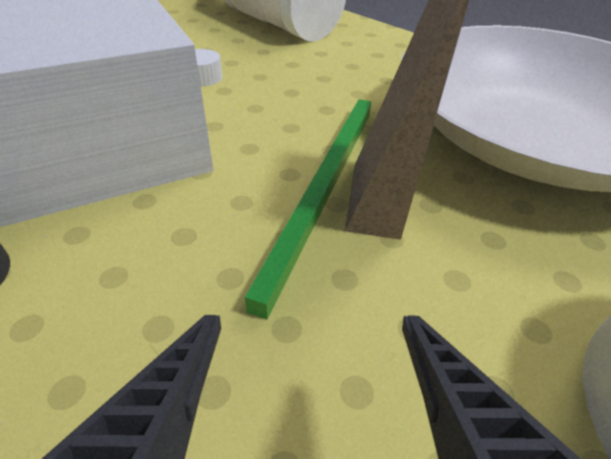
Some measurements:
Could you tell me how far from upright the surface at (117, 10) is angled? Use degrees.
90
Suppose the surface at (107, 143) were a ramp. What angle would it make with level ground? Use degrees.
90
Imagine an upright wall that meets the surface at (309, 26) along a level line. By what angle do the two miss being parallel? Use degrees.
0
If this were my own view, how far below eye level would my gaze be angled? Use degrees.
45
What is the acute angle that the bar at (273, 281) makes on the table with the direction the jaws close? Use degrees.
71
